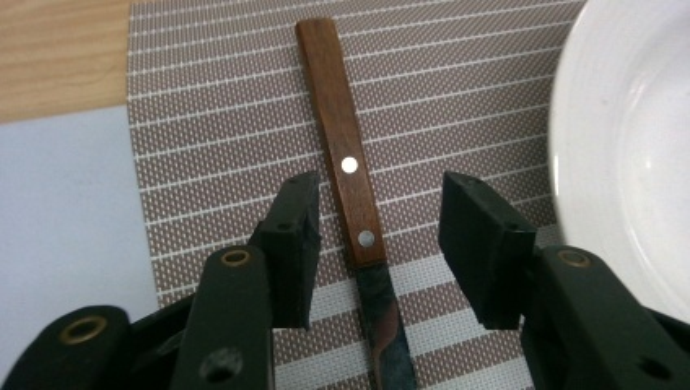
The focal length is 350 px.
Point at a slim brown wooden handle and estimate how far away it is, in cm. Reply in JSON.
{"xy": [318, 34], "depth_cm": 14.1}
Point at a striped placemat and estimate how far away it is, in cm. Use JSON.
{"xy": [451, 60], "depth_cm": 15.6}
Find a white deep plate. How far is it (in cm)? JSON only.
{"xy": [619, 137], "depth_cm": 13.9}
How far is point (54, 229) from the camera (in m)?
0.129
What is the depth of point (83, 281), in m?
0.126
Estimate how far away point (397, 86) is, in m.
0.152
